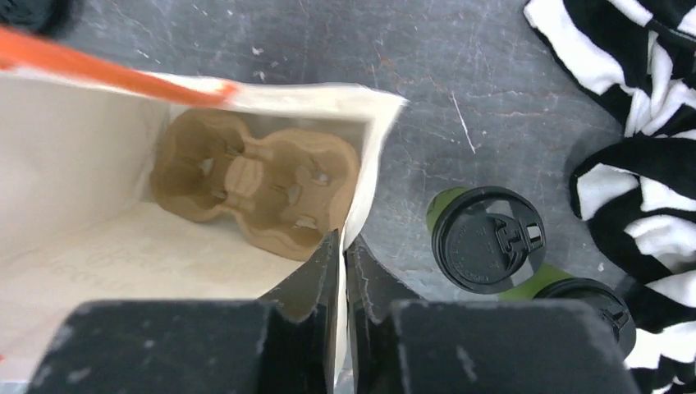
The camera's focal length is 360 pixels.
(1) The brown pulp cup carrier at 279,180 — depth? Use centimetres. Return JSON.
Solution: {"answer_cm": 33.1}
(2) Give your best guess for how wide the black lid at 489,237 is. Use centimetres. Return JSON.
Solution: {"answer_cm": 8.5}
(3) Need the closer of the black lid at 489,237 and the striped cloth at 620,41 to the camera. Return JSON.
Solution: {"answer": "black lid"}
